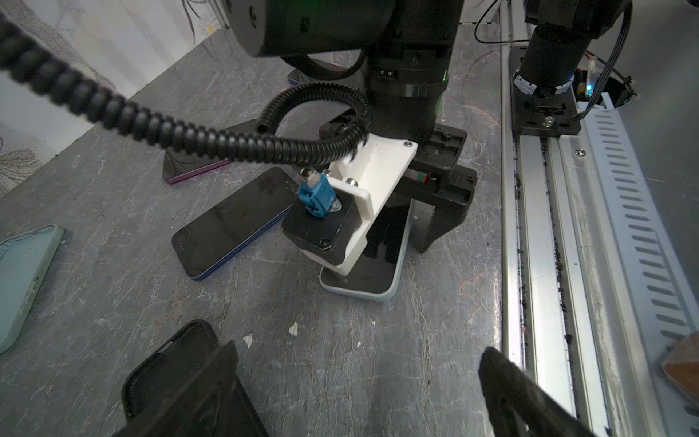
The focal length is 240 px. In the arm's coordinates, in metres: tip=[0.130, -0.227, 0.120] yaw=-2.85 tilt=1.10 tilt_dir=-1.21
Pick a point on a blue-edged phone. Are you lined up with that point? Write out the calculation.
Blue-edged phone: at (230, 226)
Where the gripper would land if lowered straight down: (376, 380)
Gap right in the picture ≈ -0.159 m
Gap up in the picture ≈ 0.141 m
Picture right, in the arm's axes = (cos(yaw), sin(yaw)) = (cos(-2.85), sin(-2.85)) = (-0.958, -0.287)
Picture up, in the arm's axes = (-sin(yaw), cos(yaw)) = (0.287, -0.958)
Move = gap right * picture right + gap up * picture up = -0.159 * (-0.958, -0.287) + 0.141 * (0.287, -0.958) = (0.193, -0.089) m
New position = tip + move = (0.130, -0.227) + (0.193, -0.089) = (0.323, -0.316) m
Distance to move = sqrt(0.193^2 + (-0.089)^2) = 0.213 m
Lined up (within 0.02 m)? 0.213 >= 0.02, so no
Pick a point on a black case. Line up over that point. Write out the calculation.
Black case: at (170, 377)
Where the gripper would land if lowered straight down: (376, 380)
Gap right in the picture ≈ -0.174 m
Gap up in the picture ≈ 0.005 m
Picture right, in the arm's axes = (cos(yaw), sin(yaw)) = (cos(-2.85), sin(-2.85)) = (-0.958, -0.287)
Picture up, in the arm's axes = (-sin(yaw), cos(yaw)) = (0.287, -0.958)
Move = gap right * picture right + gap up * picture up = -0.174 * (-0.958, -0.287) + 0.005 * (0.287, -0.958) = (0.168, 0.045) m
New position = tip + move = (0.130, -0.227) + (0.168, 0.045) = (0.298, -0.182) m
Distance to move = sqrt(0.168^2 + 0.045^2) = 0.174 m
Lined up already (within 0.02 m)? 0.174 >= 0.02, so no
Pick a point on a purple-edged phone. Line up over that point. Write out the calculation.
Purple-edged phone: at (197, 166)
Where the gripper would land if lowered straight down: (376, 380)
Gap right in the picture ≈ -0.240 m
Gap up in the picture ≈ 0.242 m
Picture right, in the arm's axes = (cos(yaw), sin(yaw)) = (cos(-2.85), sin(-2.85)) = (-0.958, -0.287)
Picture up, in the arm's axes = (-sin(yaw), cos(yaw)) = (0.287, -0.958)
Move = gap right * picture right + gap up * picture up = -0.240 * (-0.958, -0.287) + 0.242 * (0.287, -0.958) = (0.299, -0.163) m
New position = tip + move = (0.130, -0.227) + (0.299, -0.163) = (0.429, -0.390) m
Distance to move = sqrt(0.299^2 + (-0.163)^2) = 0.341 m
Lined up already (within 0.02 m)? 0.341 >= 0.02, so no
